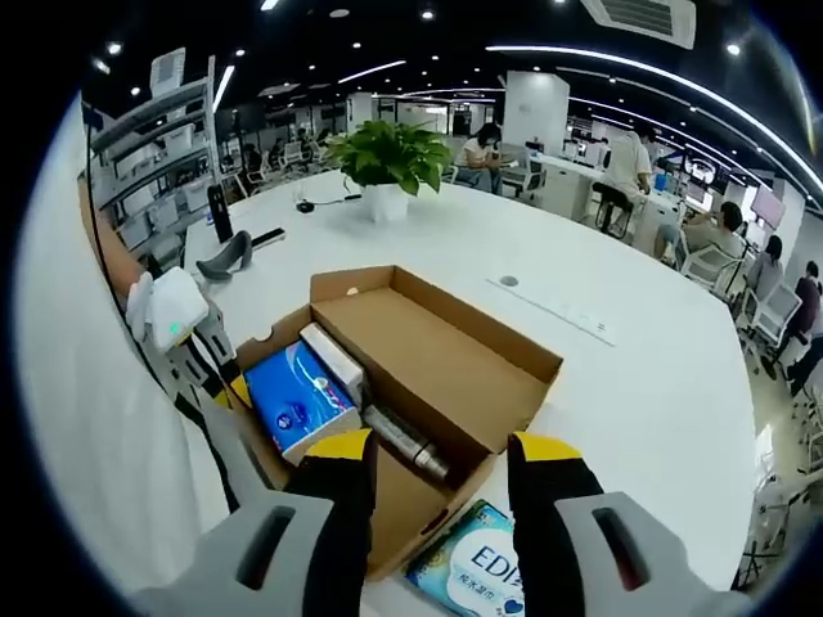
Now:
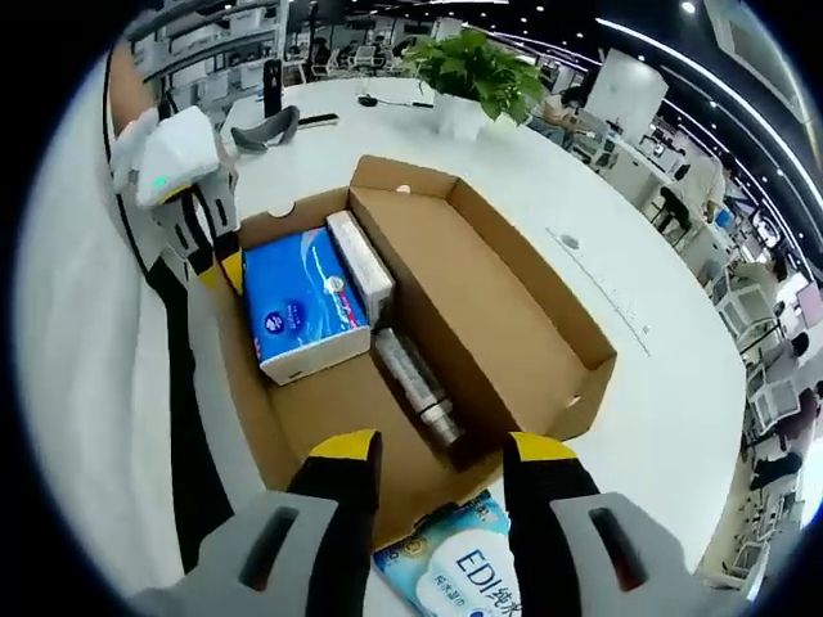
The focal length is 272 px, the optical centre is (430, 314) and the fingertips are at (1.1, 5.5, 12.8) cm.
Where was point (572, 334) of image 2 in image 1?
[521, 360]
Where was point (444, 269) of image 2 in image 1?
[396, 347]
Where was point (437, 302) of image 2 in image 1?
[397, 375]
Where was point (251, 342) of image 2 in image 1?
[270, 440]
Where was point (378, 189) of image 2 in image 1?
[332, 298]
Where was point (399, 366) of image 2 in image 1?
[386, 430]
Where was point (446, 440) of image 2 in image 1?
[440, 474]
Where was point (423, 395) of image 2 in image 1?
[411, 446]
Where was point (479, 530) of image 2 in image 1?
[481, 530]
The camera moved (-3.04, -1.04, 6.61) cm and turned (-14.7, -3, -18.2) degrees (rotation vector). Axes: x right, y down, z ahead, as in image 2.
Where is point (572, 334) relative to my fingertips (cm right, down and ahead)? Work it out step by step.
In image 1: (521, 360)
Lens distortion: too large to triangulate
Depth ~ 26.1 cm
Right of the camera ~ 15.1 cm
Down from the camera ~ 2.2 cm
Offset = (right, down, depth) - fingertips = (15.1, 2.2, 26.1) - (1.1, 5.5, 12.8) = (14.0, -3.3, 13.3) cm
Between the fingers? no
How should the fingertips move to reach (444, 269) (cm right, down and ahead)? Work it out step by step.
In image 1: (396, 347)
Lens distortion: small
Without the rotation = (396, 347) rotated by (14.7, 3, 18.2) degrees = (413, 268)
Shift in x = 413 - 444 = -31 px
Pixels from centre = 413 - 430 = -17 px
Depth = (focal length * move right - pixels from centre * move ahead) / shift = (272 * (-3.04) - (-17) * 6.61) / (-31) = (-826.88 - (-112.37)) / (-31) = -714.51 / (-31) = 23.0 cm
Right of the camera = (x - centre x) * depth / focal length = (444 - 430) * 23.0 / 272 = 1.2 cm
Down from the camera = (y - centre y) * depth / focal length = (269 - 314) * 23.0 / 272 = -3.8 cm
Offset = (right, down, depth) - fingertips = (1.2, -3.8, 23.0) - (1.1, 5.5, 12.8) = (0.1, -9.3, 10.2) cm
Between the fingers? no
